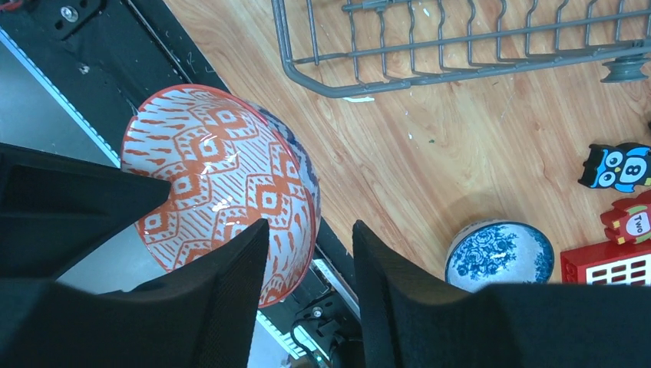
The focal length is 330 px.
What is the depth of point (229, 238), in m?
0.205
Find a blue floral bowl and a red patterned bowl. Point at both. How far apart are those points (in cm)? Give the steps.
Blue floral bowl: at (500, 252), depth ~ 40.5 cm
Red patterned bowl: at (202, 143), depth ~ 18.7 cm
Gap in the image plane ~ 30.8 cm
Depth gap = 40.5 - 18.7 = 21.8 cm
Straight-line distance = sqrt(gap in the image plane**2 + depth gap**2) = sqrt(30.8**2 + 21.8**2) = 37.7 cm
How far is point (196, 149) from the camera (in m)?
0.189
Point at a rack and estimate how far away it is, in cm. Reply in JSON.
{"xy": [604, 26], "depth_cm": 32.8}
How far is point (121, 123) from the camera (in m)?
0.361
